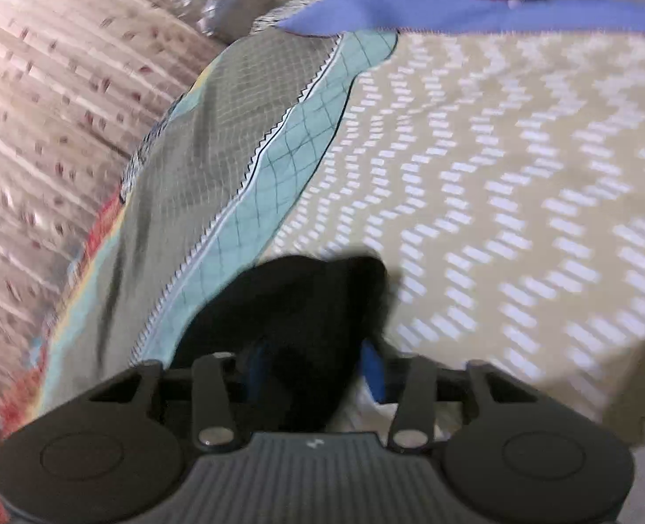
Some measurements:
In this photo, does the spot at pixel 161,374 lie less than 2.1 inches from the point the shot was taken from?
Answer:
No.
Relative to the spot at pixel 201,481, how far back does the spot at pixel 183,178 sit? Give it in inches.
Answer:
10.7
Give me the range from the camera to the spot at pixel 166,44. Give it in inches.
Answer:
32.4
Camera distance of the spot at pixel 127,463? Give it in inches.
Answer:
1.7
distance from camera to the spot at pixel 75,71? Give it in inches.
Answer:
27.9
Range to the spot at pixel 66,64? Give it in inches.
Answer:
26.7
